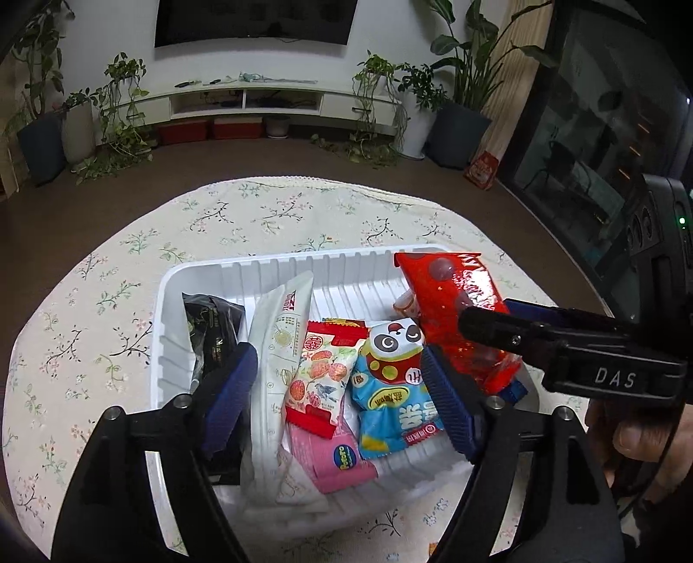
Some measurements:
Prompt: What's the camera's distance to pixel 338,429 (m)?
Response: 0.145 metres.

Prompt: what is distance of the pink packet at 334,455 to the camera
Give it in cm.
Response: 13.6 centimetres.

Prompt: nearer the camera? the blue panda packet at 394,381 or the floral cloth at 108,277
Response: The blue panda packet.

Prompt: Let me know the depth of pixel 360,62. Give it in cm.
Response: 141.0 centimetres.

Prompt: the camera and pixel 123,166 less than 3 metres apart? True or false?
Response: True.

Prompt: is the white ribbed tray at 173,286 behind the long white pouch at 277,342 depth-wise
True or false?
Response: True.

